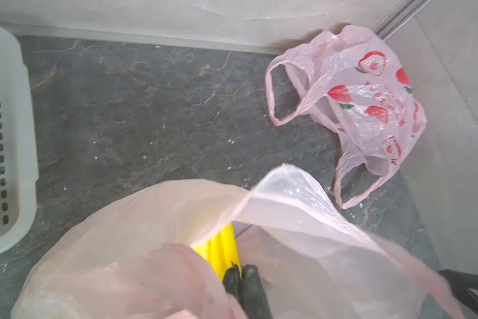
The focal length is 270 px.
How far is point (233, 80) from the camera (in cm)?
59.3
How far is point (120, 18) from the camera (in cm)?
51.7
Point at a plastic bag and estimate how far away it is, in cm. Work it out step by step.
Location: (346, 76)
Opposite edges: (299, 45), (397, 169)
Apparent size = sqrt((397 - 299)^2 + (169 - 45)^2) = 158 px
Real size ≈ 35.3 cm
Distance = focal length * real size / apparent size = 270 * 35.3 / 158 = 60.3 cm
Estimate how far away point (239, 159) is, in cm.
52.1
